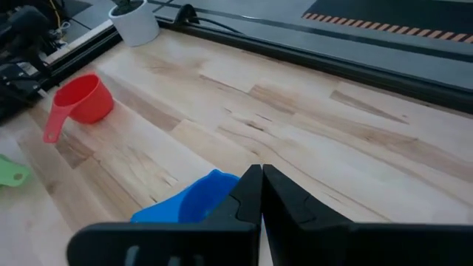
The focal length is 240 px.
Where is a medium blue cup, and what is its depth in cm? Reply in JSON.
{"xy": [186, 207], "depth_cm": 24.0}
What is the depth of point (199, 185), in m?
0.250
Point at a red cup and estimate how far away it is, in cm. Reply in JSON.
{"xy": [83, 102], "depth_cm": 39.5}
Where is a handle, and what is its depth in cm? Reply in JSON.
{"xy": [60, 113], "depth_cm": 39.5}
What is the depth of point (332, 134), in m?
0.308
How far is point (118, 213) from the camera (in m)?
0.302
